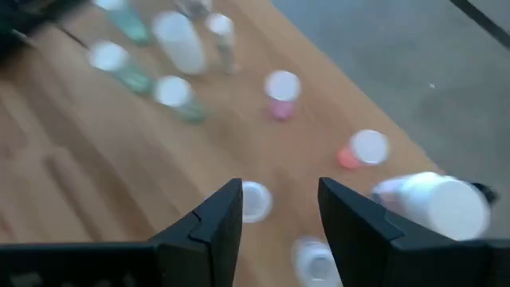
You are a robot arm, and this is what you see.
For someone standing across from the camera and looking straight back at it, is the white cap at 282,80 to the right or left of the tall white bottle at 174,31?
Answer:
Left
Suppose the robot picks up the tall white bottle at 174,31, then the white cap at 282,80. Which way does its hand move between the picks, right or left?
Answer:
Right
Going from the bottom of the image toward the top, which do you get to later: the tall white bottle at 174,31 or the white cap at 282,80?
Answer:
The tall white bottle
